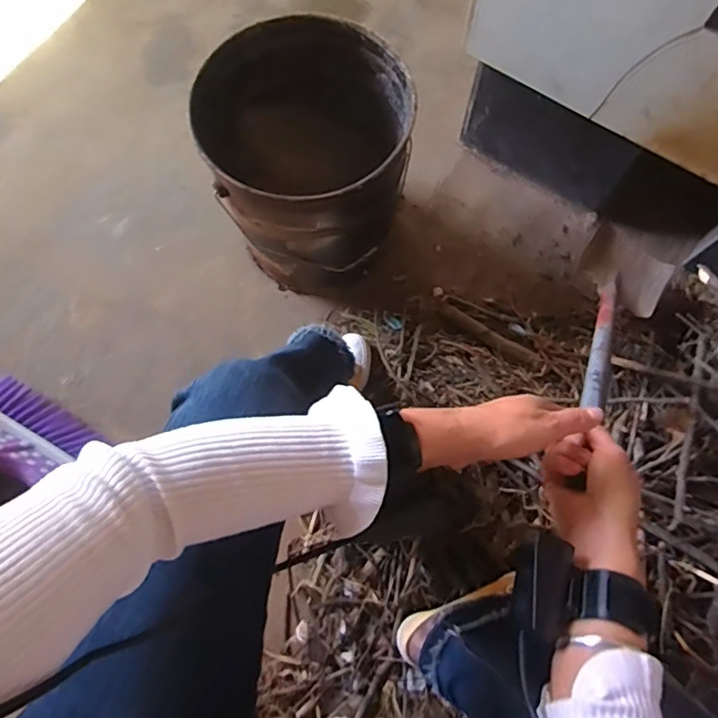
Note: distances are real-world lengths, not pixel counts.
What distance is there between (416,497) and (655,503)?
0.33 metres

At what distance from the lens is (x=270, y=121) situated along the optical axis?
31.34 inches

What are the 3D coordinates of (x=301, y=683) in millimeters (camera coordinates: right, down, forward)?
(-87, 480, 831)

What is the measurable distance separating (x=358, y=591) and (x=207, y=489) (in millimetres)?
589

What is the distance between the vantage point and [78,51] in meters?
1.18

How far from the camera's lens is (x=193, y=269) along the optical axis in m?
1.04

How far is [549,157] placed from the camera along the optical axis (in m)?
0.98

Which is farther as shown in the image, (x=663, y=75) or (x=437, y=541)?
(x=437, y=541)

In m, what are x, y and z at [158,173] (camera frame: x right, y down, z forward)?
(-0.417, -0.386, 1.101)

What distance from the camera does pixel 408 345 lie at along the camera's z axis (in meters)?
0.95

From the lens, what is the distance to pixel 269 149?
808mm

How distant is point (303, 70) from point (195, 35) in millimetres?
557

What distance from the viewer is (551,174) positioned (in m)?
1.00

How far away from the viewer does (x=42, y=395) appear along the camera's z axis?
96.6 cm

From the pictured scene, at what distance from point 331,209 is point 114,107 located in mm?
738

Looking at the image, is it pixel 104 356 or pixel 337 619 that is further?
pixel 104 356

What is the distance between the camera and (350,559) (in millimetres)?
860

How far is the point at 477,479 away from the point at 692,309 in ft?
1.64

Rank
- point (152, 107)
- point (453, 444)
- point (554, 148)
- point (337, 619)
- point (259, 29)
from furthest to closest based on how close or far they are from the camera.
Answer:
1. point (152, 107)
2. point (554, 148)
3. point (337, 619)
4. point (259, 29)
5. point (453, 444)

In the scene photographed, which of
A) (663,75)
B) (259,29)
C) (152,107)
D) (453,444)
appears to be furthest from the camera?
(152,107)

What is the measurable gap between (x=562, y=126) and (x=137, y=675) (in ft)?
3.14

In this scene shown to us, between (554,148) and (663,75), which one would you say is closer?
(663,75)

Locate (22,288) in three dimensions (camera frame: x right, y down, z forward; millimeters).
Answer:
(-677, -142, 1073)
